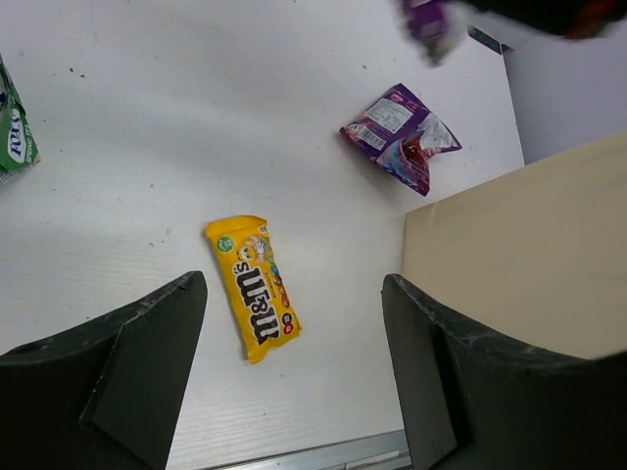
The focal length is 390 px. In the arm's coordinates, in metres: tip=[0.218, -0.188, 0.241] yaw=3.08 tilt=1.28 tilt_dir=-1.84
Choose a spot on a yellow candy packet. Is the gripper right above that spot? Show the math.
Yellow candy packet: pixel (268, 322)
Spot straight below the gripper: (154, 328)
Gap right in the image ≈ 0.098 m
Gap up in the image ≈ 0.010 m
Image right, in the arm's axes = (cos(yaw), sin(yaw)) = (cos(3.08), sin(3.08)) = (-0.998, 0.062)
Image up, in the arm's axes = (-sin(yaw), cos(yaw)) = (-0.062, -0.998)
Move = gap right × image right + gap up × image up = 0.098 × (-0.998, 0.062) + 0.010 × (-0.062, -0.998) = (-0.098, -0.004) m
Target = tip + move = (0.218, -0.188) + (-0.098, -0.004) = (0.120, -0.192) m
Length of the move = √((-0.098)² + (-0.004)²) = 0.098 m
Lined up (within 0.02 m)? 0.098 ≥ 0.02, so no
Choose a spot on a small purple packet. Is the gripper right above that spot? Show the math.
Small purple packet: pixel (399, 134)
Spot straight below the gripper: (154, 328)
Gap right in the image ≈ 0.257 m
Gap up in the image ≈ 0.255 m
Image right, in the arm's axes = (cos(yaw), sin(yaw)) = (cos(3.08), sin(3.08)) = (-0.998, 0.062)
Image up, in the arm's axes = (-sin(yaw), cos(yaw)) = (-0.062, -0.998)
Move = gap right × image right + gap up × image up = 0.257 × (-0.998, 0.062) + 0.255 × (-0.062, -0.998) = (-0.272, -0.239) m
Target = tip + move = (0.218, -0.188) + (-0.272, -0.239) = (-0.054, -0.427) m
Length of the move = √((-0.272)² + (-0.239)²) = 0.362 m
Lined up (within 0.02 m)? 0.362 ≥ 0.02, so no
